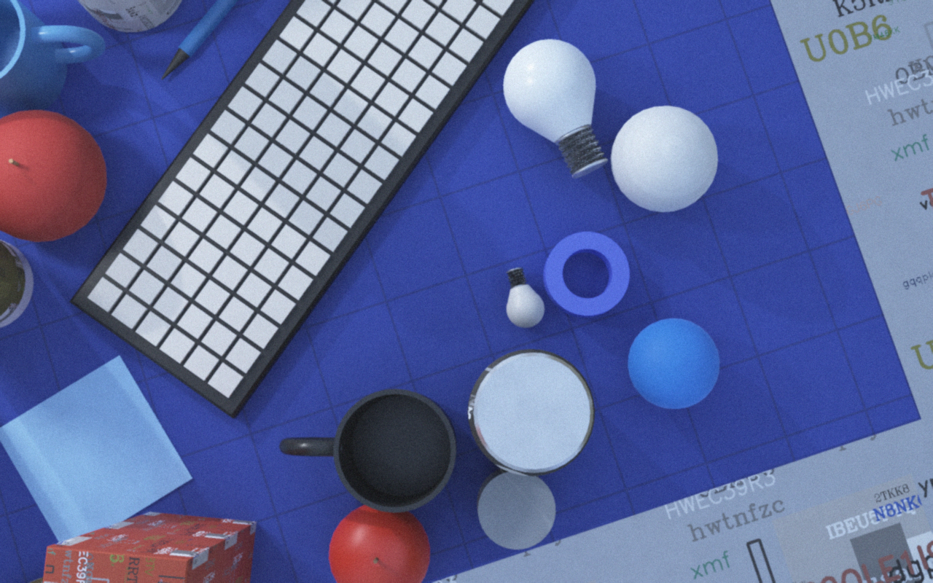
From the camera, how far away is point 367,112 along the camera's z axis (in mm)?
801

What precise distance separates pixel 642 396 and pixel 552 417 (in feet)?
0.412

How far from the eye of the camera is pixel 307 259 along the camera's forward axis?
792 mm

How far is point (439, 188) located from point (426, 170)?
0.049 ft

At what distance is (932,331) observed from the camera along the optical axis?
145.1 cm

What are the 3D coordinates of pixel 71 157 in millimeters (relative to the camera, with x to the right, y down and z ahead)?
(-239, -81, 748)

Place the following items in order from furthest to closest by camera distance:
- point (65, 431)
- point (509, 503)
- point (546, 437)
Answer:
point (65, 431) → point (509, 503) → point (546, 437)

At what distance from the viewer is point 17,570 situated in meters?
0.790

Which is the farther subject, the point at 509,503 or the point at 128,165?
the point at 128,165

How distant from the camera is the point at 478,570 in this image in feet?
4.670

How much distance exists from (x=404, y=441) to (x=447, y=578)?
67.0cm

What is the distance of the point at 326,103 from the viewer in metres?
0.802

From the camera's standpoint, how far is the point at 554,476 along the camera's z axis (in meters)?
0.797

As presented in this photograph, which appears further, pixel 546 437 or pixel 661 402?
pixel 661 402

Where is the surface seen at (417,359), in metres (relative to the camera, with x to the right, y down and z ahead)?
(-0.032, 0.044, 0.803)

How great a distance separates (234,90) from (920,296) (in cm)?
95.4

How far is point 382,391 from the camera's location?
709mm
